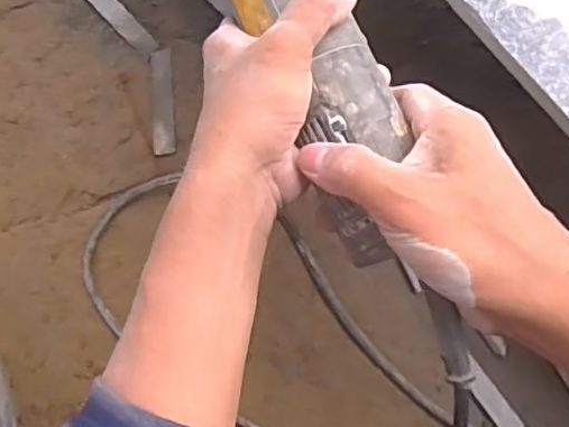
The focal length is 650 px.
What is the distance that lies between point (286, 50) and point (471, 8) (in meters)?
0.121

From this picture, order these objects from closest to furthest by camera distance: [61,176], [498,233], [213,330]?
[498,233] < [213,330] < [61,176]

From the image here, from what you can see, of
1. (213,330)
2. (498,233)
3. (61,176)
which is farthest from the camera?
(61,176)

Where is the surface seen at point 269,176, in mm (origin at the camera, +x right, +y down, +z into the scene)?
(-8, -18, 314)

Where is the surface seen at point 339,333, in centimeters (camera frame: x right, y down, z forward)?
(4.1, 9.3, 54.3)

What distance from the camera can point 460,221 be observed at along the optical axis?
0.894 feet

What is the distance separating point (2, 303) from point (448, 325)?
14.99 inches

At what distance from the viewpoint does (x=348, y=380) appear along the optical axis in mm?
542

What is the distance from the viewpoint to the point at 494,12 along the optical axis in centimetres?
35.7

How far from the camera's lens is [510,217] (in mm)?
274

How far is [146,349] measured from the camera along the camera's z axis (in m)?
0.287

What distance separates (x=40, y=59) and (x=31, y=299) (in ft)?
0.688

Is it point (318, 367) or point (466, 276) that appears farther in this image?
point (318, 367)

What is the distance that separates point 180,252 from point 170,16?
322 millimetres

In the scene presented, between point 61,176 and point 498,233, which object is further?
point 61,176

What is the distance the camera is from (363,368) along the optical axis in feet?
1.785

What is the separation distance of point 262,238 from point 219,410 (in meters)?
0.079

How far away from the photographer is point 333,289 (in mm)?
538

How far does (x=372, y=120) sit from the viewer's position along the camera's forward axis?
1.027ft

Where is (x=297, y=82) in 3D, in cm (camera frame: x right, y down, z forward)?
(0.6, -6.2, 30.1)

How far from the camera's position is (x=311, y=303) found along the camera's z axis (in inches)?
21.57

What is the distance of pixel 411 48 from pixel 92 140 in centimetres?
28.5

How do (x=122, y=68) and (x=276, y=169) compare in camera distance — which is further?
(x=122, y=68)
